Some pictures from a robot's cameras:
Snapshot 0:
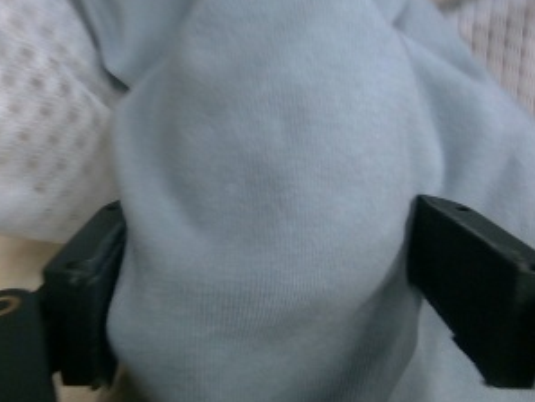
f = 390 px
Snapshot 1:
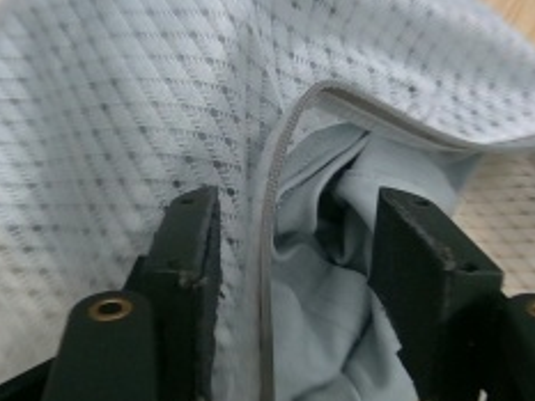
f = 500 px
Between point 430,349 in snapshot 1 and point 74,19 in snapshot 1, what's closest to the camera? I'd say point 430,349 in snapshot 1.
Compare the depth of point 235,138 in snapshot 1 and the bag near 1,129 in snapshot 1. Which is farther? That would be the bag near 1,129 in snapshot 1.
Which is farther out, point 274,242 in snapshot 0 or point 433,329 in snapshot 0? It would be point 433,329 in snapshot 0.
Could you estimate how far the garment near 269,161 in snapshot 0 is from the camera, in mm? The garment near 269,161 in snapshot 0 sits about 71mm away.
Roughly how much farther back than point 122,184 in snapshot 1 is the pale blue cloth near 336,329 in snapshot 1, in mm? Around 24mm, I think.
